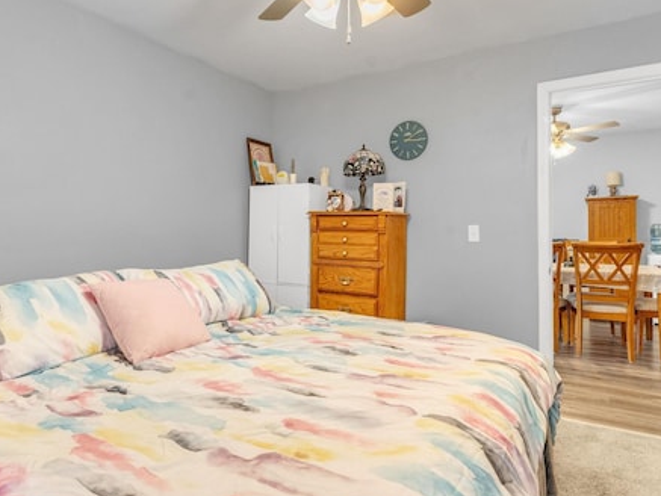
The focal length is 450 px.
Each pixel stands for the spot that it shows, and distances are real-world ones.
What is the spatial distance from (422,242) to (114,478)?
3.04 m

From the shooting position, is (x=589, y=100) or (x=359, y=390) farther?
(x=589, y=100)

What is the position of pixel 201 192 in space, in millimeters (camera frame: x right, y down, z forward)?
(-1007, -431, 3422)

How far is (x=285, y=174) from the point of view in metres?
3.97

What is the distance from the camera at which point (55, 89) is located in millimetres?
2374

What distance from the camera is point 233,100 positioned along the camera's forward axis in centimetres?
374

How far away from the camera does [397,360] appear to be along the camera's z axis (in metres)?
1.75

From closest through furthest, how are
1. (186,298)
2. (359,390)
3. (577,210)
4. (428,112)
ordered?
(359,390) < (186,298) < (428,112) < (577,210)

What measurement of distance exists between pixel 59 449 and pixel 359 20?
110 inches

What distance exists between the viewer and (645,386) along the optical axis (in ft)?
12.7

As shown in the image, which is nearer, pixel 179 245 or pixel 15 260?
pixel 15 260

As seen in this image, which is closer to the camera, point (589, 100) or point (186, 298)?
point (186, 298)

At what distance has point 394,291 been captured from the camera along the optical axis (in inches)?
138

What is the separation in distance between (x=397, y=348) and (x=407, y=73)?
8.20 ft

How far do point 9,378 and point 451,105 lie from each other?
128 inches

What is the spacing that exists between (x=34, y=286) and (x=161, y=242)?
4.41 feet

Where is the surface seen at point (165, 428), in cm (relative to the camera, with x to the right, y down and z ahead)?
(-42, 45, 112)

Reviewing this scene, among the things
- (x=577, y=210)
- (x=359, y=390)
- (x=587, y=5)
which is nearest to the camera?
(x=359, y=390)

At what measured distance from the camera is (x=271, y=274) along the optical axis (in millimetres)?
3811

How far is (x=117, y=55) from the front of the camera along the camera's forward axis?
2.72 meters

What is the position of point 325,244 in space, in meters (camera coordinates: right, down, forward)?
(-0.05, -0.03, 3.57)

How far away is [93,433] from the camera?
1069 millimetres

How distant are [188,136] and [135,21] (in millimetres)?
847
